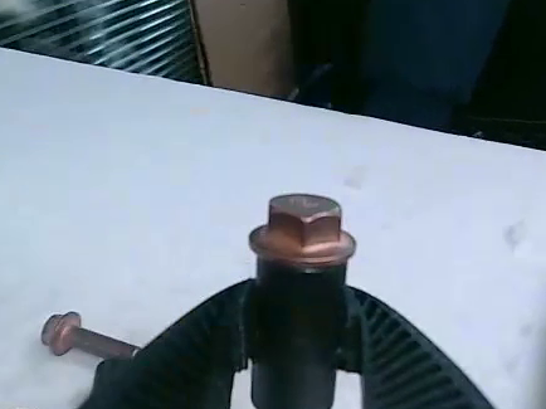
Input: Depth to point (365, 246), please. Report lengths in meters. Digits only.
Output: 0.314
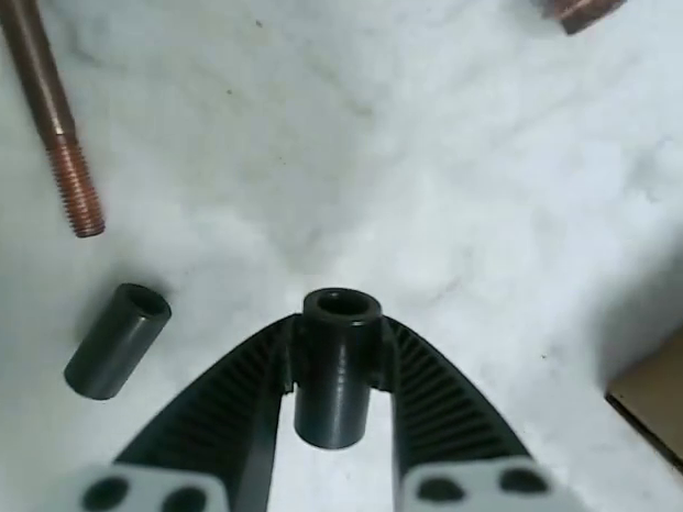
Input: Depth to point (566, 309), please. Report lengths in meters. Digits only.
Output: 0.151
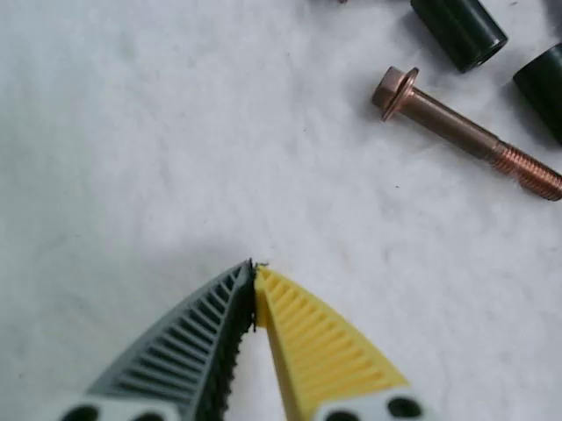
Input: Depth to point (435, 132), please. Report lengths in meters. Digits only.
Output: 0.141
